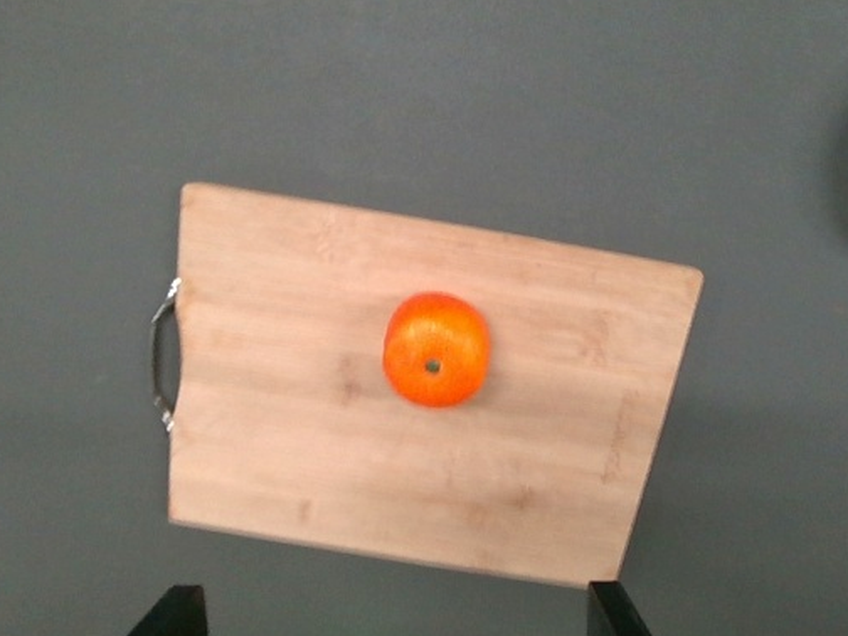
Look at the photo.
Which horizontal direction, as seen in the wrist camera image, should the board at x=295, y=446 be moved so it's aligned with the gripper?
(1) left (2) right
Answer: 2
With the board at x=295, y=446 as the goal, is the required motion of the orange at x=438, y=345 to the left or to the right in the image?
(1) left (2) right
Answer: 1
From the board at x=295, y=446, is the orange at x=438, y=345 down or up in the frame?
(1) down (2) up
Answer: 2
